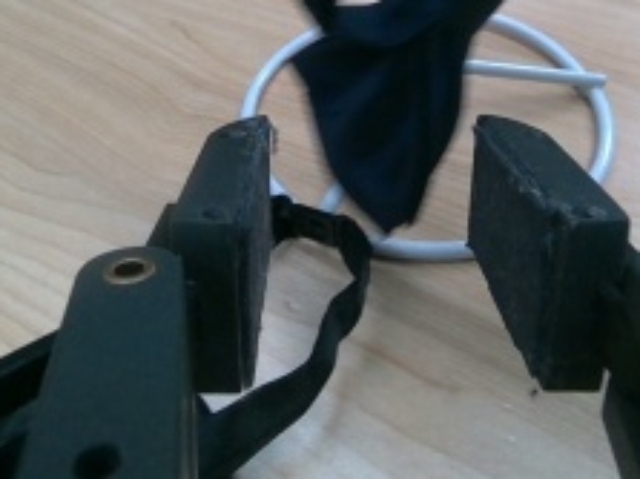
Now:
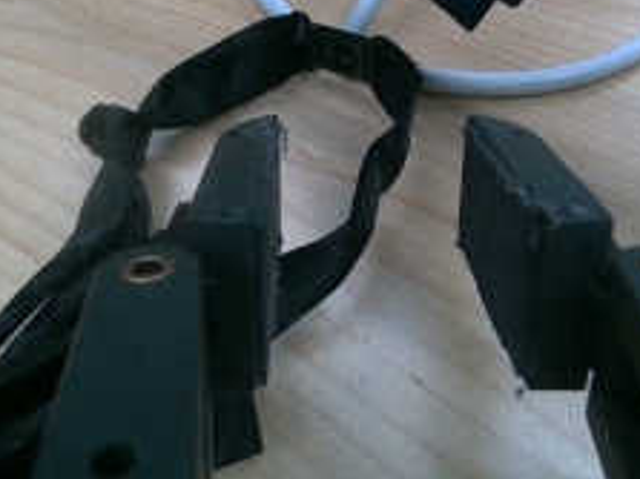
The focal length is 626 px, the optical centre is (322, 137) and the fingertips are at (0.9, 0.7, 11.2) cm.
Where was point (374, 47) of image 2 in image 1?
[339, 222]
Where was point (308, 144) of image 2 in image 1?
[291, 299]
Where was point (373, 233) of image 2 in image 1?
[335, 368]
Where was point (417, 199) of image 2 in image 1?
[374, 345]
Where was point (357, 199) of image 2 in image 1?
[320, 339]
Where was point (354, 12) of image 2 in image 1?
[324, 200]
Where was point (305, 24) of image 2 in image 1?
[289, 204]
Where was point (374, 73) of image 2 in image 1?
[341, 240]
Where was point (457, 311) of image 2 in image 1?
[403, 438]
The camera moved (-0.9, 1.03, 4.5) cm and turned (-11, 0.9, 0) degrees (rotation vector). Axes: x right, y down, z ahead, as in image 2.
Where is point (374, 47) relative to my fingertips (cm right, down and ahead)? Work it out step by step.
In image 1: (339, 222)
Lens distortion: small
Without the rotation = (339, 222) rotated by (11, -0.9, 0) degrees = (329, 101)
Parallax in y = 101 − 47 = 54 px
Pixels from centre = 101 − 137 = -36 px
Depth = (focal length × move down − pixels from centre × move ahead) ÷ parallax = (626 × 1.03 − (-36) × 4.5) ÷ 54 = (644.78 − (-162)) ÷ 54 = 806.78 ÷ 54 = 14.9 cm
Right of the camera = (x − centre x) × depth ÷ focal length = (374 − 322) × 14.9 ÷ 626 = 1.2 cm
Down from the camera = (y − centre y) × depth ÷ focal length = (47 − 137) × 14.9 ÷ 626 = -2.1 cm
Offset = (right, down, depth) − fingertips = (1.2, -2.1, 14.9) − (0.9, 0.7, 11.2) = (0.3, -2.8, 3.7) cm
Would the fingertips close on that exact spot? no
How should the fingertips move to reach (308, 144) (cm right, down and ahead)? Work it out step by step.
In image 1: (291, 299)
Lens distortion: small
Without the rotation = (291, 299) rotated by (11, -0.9, 0) degrees = (282, 175)
Parallax in y = 175 − 144 = 31 px
Pixels from centre = 175 − 137 = 38 px
Depth = (focal length × move down − pixels from centre × move ahead) ÷ parallax = (626 × 1.03 − 38 × 4.5) ÷ 31 = (644.78 − 171) ÷ 31 = 473.78 ÷ 31 = 15.3 cm
Right of the camera = (x − centre x) × depth ÷ focal length = (308 − 322) × 15.3 ÷ 626 = -0.3 cm
Down from the camera = (y − centre y) × depth ÷ focal length = (144 − 137) × 15.3 ÷ 626 = 0.2 cm
Offset = (right, down, depth) − fingertips = (-0.3, 0.2, 15.3) − (0.9, 0.7, 11.2) = (-1.2, -0.5, 4.1) cm
Would the fingertips close on that exact spot? no
